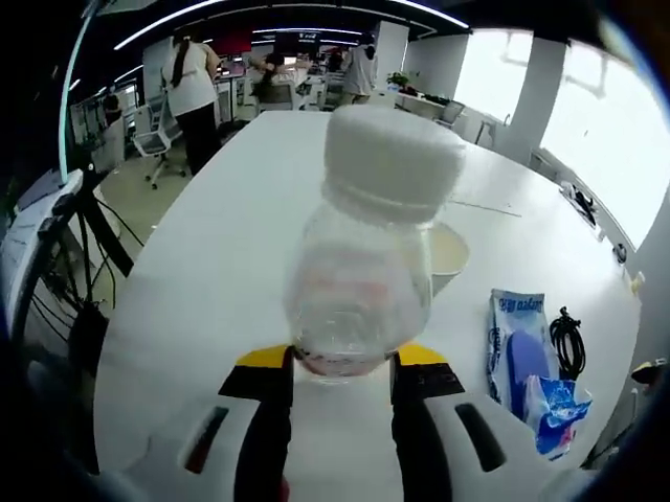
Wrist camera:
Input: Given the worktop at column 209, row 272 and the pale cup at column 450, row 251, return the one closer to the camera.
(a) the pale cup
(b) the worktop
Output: a
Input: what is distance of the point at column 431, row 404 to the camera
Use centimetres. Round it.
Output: 5 cm
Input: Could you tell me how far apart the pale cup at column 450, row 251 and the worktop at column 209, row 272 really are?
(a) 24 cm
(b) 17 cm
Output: a
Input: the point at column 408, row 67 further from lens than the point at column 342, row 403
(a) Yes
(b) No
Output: a
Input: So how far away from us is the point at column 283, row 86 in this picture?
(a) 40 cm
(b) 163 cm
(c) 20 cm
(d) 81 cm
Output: b
